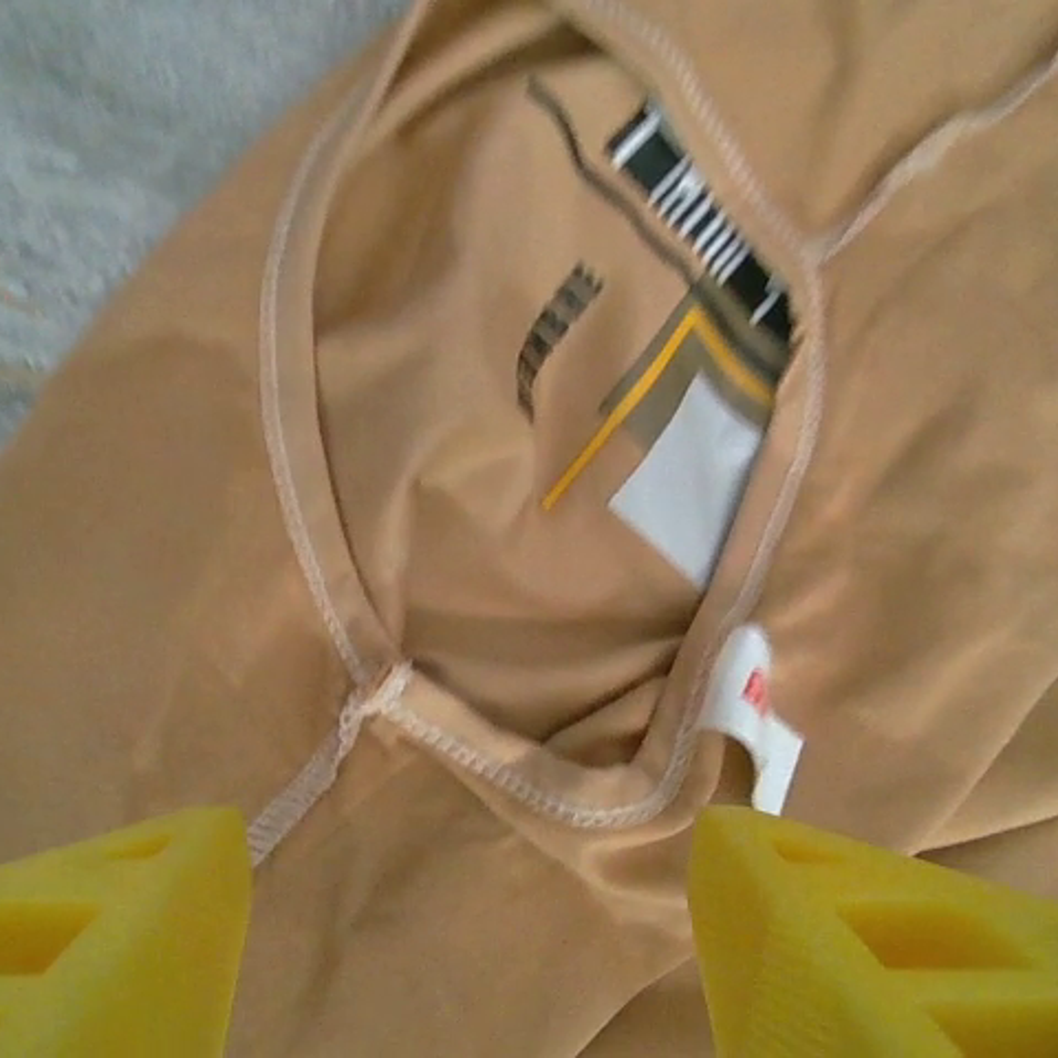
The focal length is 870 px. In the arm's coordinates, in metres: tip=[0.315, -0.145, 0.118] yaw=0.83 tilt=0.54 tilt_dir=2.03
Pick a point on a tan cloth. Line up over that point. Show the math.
Tan cloth: at (296, 560)
Going straight down, the gripper lands at: (372, 716)
Error right in the image ≈ -0.016 m
Error up in the image ≈ 0.034 m
Image right, in the arm's axes = (cos(yaw), sin(yaw)) = (cos(0.83), sin(0.83)) = (0.675, 0.738)
Image up, in the arm's axes = (-sin(yaw), cos(yaw)) = (-0.738, 0.675)
Move = error right × image right + error up × image up = -0.016 × (0.675, 0.738) + 0.034 × (-0.738, 0.675) = (-0.036, 0.011) m
Goal = tip + move = (0.315, -0.145) + (-0.036, 0.011) = (0.279, -0.134) m
Length of the move = √((-0.036)² + 0.011²) = 0.038 m
Lined up before moving (within 0.02 m)? 0.038 ≥ 0.02, so no
